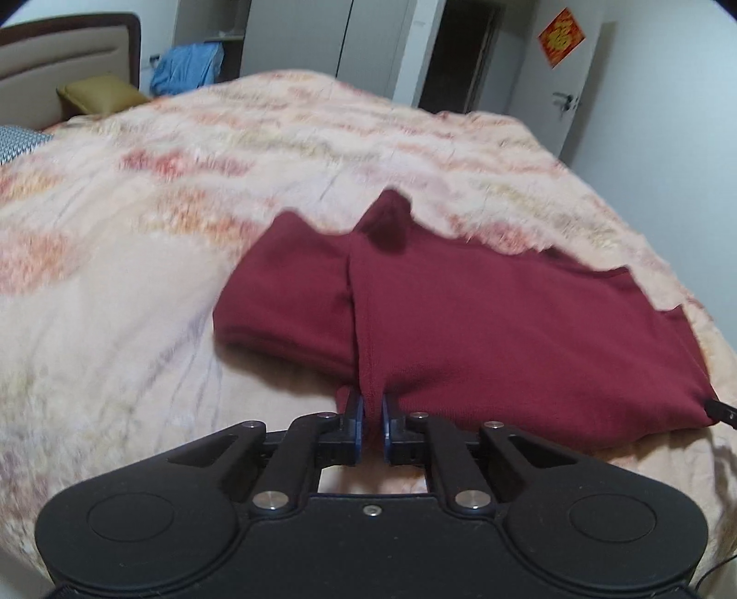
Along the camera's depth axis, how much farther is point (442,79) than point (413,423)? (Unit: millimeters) 3478 mm
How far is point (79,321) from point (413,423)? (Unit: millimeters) 250 mm
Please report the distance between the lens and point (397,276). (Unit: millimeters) 268 mm
